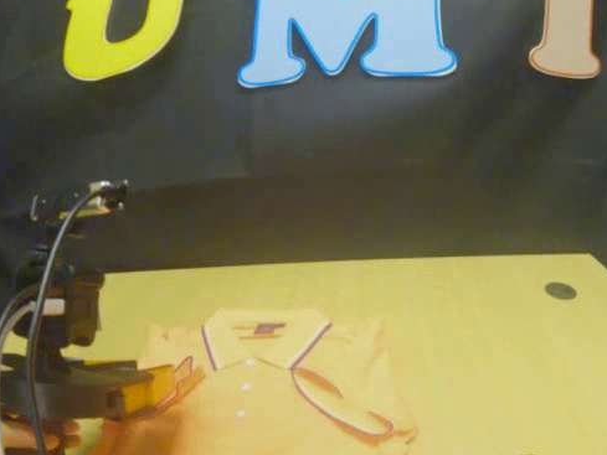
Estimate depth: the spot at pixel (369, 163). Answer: ~25.2 inches
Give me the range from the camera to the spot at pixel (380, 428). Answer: ~12.0 inches
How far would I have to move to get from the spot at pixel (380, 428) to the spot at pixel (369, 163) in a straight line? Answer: ~18.4 inches
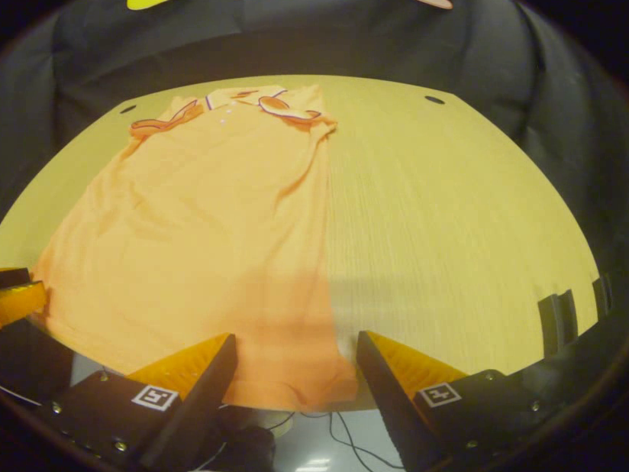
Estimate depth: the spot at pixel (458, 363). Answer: ~5.2 inches
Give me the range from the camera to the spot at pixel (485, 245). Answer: ~7.8 inches
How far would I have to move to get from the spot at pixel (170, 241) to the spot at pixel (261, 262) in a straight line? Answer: ~3.4 inches
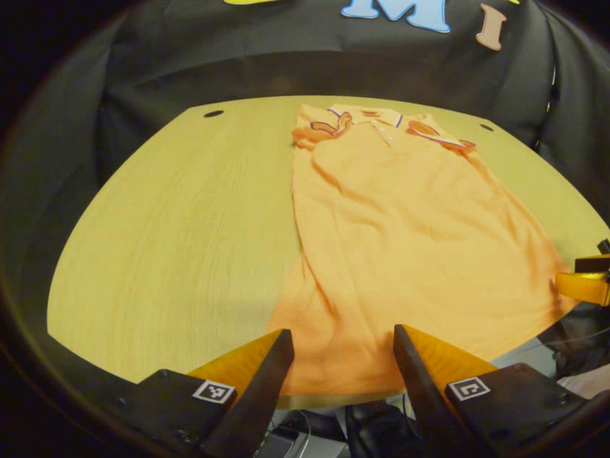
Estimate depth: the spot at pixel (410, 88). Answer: ~24.7 inches
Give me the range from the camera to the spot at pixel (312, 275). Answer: ~8.2 inches
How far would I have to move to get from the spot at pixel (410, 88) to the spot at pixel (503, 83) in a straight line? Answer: ~18.2 inches
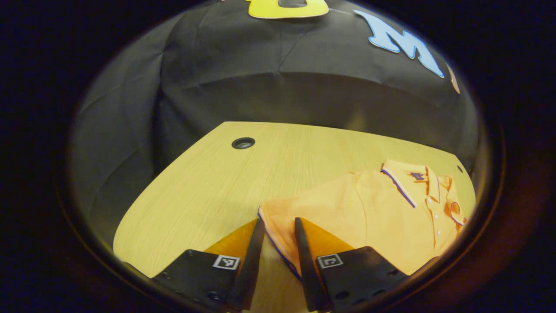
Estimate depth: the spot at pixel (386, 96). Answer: ~12.3 inches
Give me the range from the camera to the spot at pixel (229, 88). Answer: ~17.7 inches
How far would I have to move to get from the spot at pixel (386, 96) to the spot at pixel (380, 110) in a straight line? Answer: ~2.5 inches
